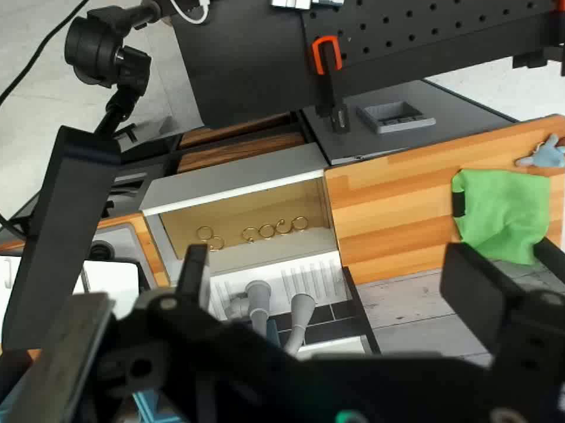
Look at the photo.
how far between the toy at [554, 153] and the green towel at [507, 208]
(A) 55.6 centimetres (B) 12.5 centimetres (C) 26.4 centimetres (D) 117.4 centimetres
B
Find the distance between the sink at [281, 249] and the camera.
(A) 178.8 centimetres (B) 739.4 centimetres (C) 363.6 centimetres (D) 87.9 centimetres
D
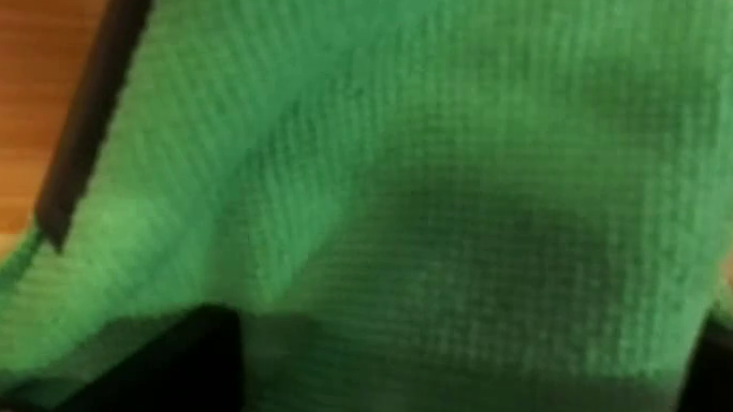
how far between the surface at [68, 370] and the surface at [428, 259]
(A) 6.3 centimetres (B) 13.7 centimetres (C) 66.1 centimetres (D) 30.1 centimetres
A
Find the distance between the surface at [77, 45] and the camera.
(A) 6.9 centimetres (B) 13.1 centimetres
B
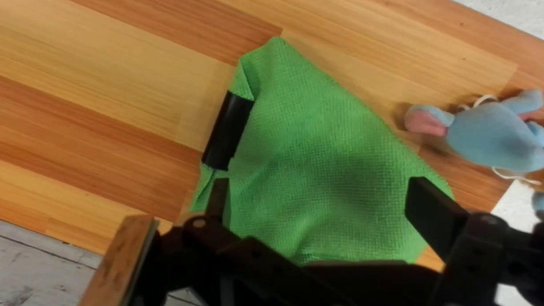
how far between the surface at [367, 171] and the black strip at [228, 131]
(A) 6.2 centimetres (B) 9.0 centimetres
B
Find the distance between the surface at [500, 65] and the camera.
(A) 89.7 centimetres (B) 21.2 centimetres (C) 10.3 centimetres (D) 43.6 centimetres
B
